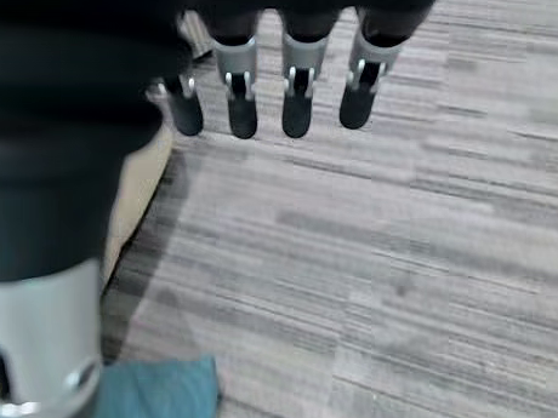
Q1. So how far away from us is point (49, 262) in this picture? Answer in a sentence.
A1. The estimated depth of point (49, 262) from the camera is 2.5 in.

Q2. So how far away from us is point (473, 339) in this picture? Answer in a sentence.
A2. The estimated depth of point (473, 339) from the camera is 19.9 in.

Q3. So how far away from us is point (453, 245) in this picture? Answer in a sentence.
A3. The estimated depth of point (453, 245) from the camera is 21.9 in.

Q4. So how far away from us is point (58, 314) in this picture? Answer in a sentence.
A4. The estimated depth of point (58, 314) from the camera is 2.6 in.

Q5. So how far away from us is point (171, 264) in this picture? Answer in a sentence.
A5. The estimated depth of point (171, 264) from the camera is 23.9 in.

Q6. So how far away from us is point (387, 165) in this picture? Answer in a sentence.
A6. The estimated depth of point (387, 165) from the camera is 24.5 in.

